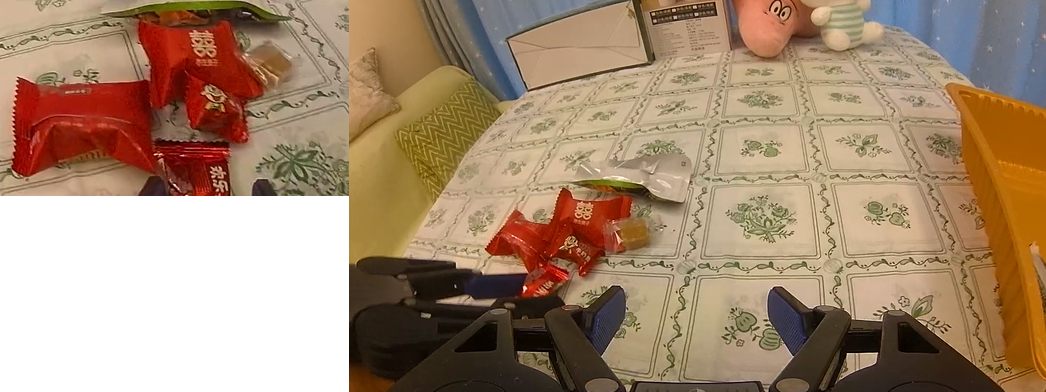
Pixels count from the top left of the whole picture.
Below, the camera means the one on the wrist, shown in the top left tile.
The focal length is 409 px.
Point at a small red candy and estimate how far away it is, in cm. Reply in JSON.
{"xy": [216, 107], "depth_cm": 17.9}
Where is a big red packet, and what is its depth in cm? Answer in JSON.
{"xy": [82, 126], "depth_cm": 15.8}
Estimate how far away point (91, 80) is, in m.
0.209
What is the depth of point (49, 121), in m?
0.157
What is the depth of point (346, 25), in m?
0.262
